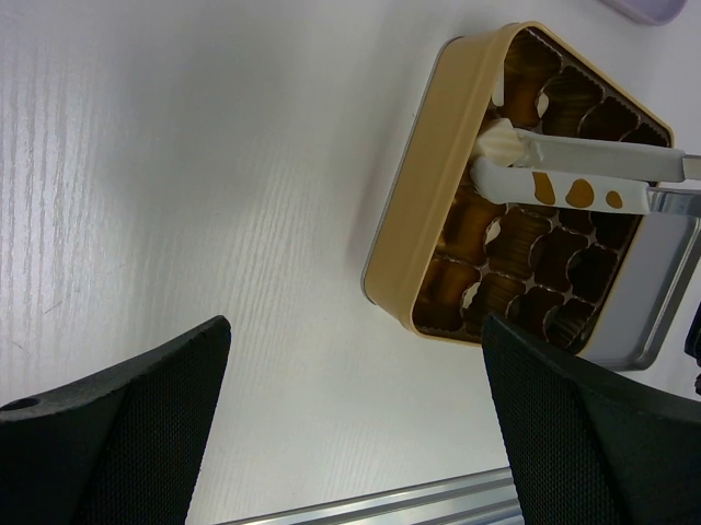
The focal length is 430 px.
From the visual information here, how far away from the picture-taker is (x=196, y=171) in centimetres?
22.2

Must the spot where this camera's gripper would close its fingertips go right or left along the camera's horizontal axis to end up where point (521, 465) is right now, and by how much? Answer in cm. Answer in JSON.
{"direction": "right", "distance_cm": 4.5}

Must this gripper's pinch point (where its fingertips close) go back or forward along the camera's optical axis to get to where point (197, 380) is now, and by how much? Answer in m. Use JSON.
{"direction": "back", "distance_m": 0.031}

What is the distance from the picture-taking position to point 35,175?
0.191 meters

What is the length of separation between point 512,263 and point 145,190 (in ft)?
0.757

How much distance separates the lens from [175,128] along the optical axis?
0.694 feet

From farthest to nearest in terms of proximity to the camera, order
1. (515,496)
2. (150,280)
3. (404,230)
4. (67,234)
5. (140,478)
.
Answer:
1. (515,496)
2. (404,230)
3. (150,280)
4. (67,234)
5. (140,478)

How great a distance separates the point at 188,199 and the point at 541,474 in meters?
0.199

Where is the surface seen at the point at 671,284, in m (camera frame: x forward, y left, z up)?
(0.480, -0.356, -0.023)

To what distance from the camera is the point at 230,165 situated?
0.228 metres

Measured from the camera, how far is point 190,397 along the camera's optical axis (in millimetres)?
113

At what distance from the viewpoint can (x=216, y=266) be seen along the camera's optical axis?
0.241 m

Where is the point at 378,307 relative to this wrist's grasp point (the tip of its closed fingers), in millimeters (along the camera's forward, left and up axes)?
(151, -17, -12)

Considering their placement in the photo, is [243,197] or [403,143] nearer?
[243,197]

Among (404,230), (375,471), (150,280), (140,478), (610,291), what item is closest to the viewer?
(140,478)

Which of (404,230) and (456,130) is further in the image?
(404,230)

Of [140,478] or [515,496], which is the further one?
[515,496]

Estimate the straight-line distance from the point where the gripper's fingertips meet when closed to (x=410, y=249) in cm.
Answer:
10.8

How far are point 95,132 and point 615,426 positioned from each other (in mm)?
225

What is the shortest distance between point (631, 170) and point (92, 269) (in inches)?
11.22

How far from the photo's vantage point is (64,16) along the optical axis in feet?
0.592

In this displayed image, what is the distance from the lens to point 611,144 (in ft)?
0.749

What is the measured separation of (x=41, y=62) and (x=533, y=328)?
1.067ft

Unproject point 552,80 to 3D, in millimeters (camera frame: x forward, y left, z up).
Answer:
(256, -118, 111)

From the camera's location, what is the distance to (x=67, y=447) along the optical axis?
0.219 feet

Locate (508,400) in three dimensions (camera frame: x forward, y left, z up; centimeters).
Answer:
(12.0, -4.3, -3.8)

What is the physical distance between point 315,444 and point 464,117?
0.793 ft
